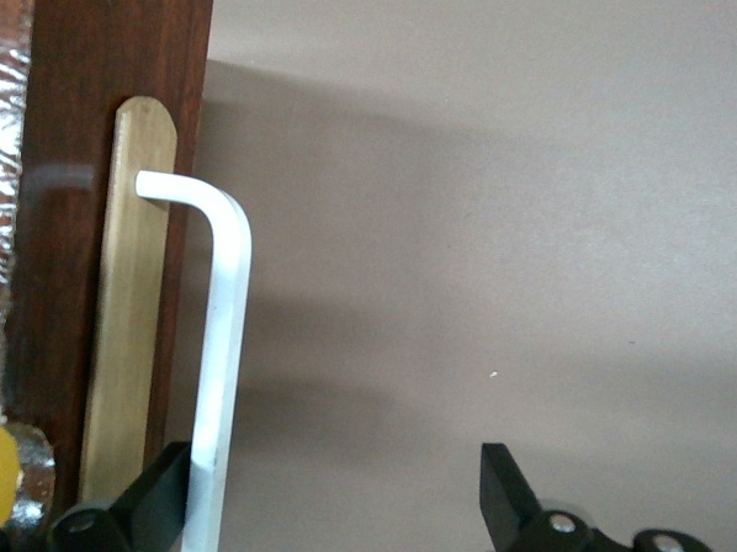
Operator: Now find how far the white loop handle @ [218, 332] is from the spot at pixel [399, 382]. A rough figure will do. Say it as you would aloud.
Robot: Sixteen centimetres
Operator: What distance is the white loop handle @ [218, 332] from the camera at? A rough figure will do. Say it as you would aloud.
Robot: Thirteen centimetres
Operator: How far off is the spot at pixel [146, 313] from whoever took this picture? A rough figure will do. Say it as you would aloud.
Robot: Fifteen centimetres
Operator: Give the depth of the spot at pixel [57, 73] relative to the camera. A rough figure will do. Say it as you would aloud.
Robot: Twelve centimetres
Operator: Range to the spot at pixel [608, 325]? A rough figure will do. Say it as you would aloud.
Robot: Twenty-six centimetres
